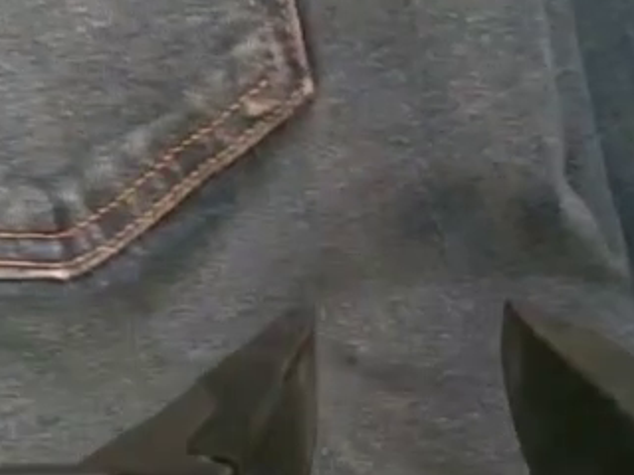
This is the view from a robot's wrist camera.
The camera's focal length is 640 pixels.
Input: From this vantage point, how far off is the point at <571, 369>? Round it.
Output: 8 cm
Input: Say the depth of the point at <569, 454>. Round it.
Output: 8 cm
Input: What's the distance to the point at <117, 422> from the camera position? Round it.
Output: 15 cm
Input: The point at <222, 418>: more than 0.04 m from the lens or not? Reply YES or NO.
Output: YES
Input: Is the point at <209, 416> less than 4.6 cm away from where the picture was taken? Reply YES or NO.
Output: NO
